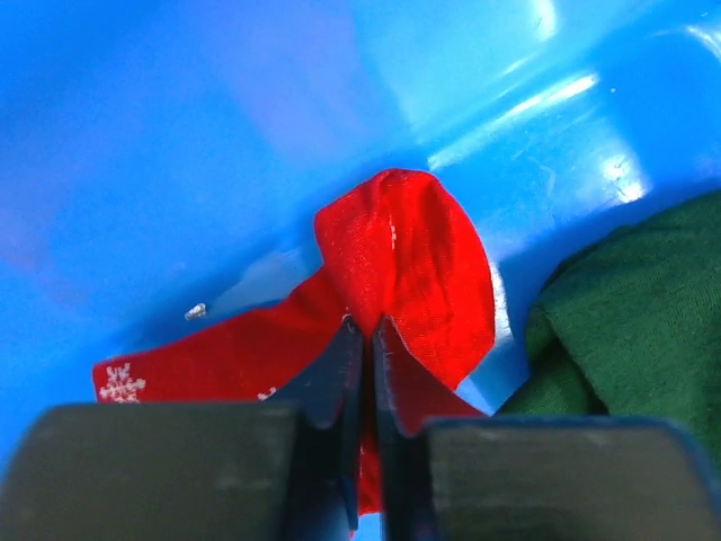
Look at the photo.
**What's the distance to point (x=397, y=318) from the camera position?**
About 12.9 cm from the camera.

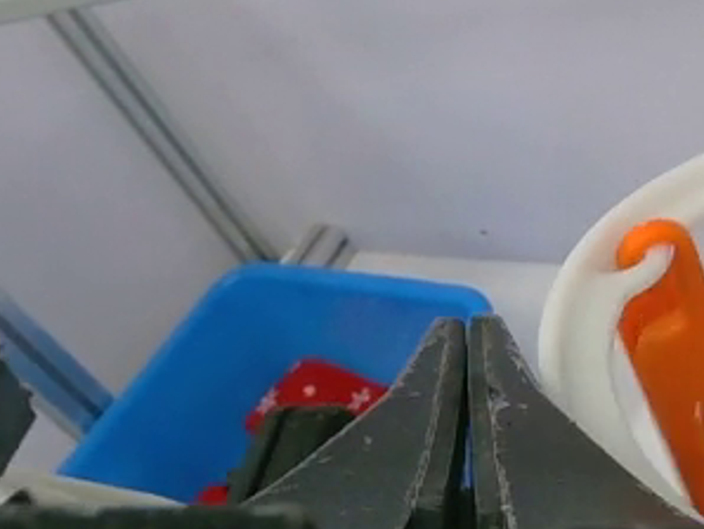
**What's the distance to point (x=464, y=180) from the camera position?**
About 80.7 cm from the camera.

